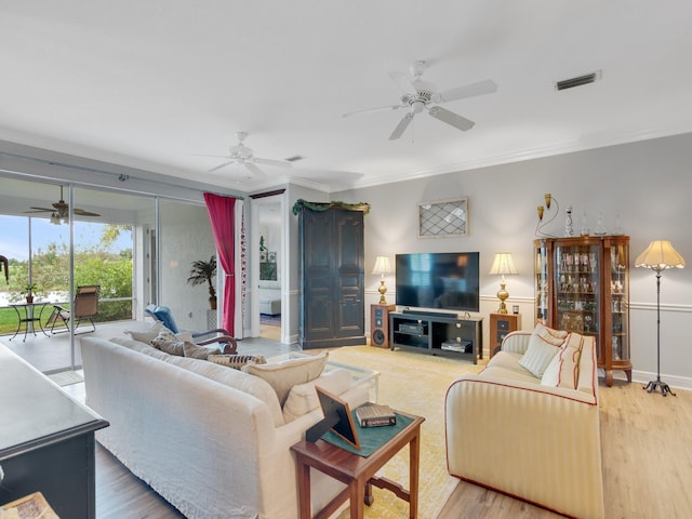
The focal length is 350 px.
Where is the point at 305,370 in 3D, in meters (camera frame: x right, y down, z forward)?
(-0.21, 0.59, 1.87)

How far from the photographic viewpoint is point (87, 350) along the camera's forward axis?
256 centimetres

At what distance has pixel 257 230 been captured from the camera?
6.24 m

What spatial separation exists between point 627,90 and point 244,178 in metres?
4.99

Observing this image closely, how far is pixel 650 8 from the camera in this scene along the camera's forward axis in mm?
1988

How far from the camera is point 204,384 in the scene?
1.66m

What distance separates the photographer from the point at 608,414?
304 centimetres

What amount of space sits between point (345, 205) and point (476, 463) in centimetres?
414

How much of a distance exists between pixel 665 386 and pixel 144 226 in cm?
647

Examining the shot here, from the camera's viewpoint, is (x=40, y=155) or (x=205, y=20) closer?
(x=205, y=20)

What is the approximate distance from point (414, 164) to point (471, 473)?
403 centimetres

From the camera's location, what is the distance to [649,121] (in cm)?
357

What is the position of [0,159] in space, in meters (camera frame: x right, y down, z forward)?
(-3.67, -1.06, 3.75)

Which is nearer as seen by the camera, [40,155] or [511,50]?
[511,50]

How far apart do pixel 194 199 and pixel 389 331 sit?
3.67 meters

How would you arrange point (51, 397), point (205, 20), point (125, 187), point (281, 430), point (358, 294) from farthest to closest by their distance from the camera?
1. point (358, 294)
2. point (125, 187)
3. point (205, 20)
4. point (281, 430)
5. point (51, 397)

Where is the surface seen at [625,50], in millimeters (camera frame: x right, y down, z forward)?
(1877, -1405, 2373)

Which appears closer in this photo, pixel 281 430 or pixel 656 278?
pixel 281 430

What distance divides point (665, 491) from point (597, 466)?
0.79 metres

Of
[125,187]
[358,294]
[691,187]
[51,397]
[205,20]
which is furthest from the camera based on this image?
[358,294]

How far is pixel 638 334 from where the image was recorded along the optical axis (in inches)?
153

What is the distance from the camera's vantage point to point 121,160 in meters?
4.61

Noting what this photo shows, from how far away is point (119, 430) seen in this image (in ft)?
7.45
